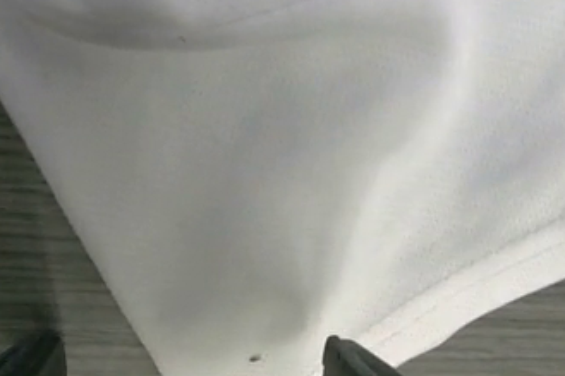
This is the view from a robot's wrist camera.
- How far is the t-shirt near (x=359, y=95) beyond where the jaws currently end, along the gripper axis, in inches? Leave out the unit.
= 1.1
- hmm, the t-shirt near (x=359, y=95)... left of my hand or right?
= right
